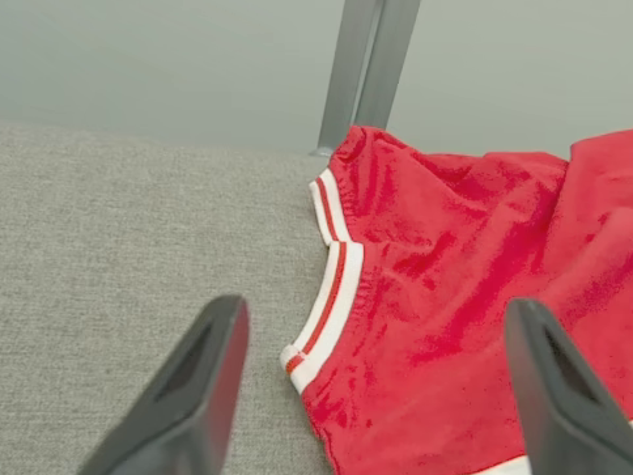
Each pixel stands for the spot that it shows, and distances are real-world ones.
(1) Distance between the spot at (420, 448) and the spot at (413, 224) please
Tell me briefly.
Solution: Best guess: 14.5 centimeters.
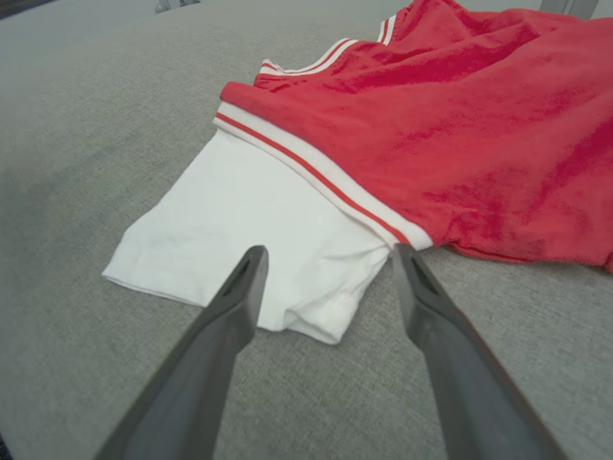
(2) Distance between the spot at (78, 63) and the spot at (4, 293) please
Tell me briefly.
Solution: Best guess: 27.8 centimeters.
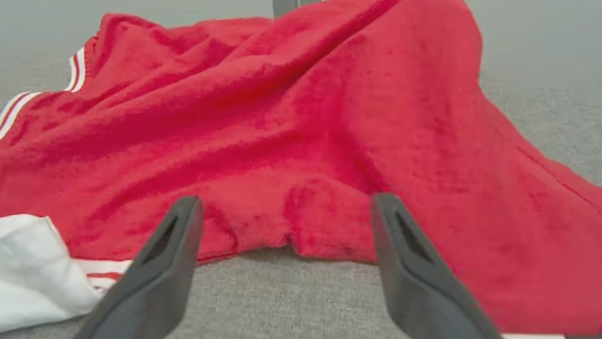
(3) Distance between the spot at (294, 153) and the spot at (535, 198) please
Tell me briefly.
Solution: Best guess: 11.7 centimeters.
